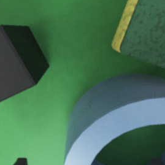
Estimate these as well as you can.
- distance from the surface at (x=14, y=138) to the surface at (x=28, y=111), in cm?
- 2.9 centimetres.
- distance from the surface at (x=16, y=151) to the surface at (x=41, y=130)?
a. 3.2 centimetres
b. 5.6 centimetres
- a
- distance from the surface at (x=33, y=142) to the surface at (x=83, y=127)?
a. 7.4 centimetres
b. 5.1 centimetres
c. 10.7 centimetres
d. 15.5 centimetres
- a
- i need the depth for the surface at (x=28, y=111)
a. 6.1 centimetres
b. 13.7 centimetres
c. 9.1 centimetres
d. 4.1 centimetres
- b
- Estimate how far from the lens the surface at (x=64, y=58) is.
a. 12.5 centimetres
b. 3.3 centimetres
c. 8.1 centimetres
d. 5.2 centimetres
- a
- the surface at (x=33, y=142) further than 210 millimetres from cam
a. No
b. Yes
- a
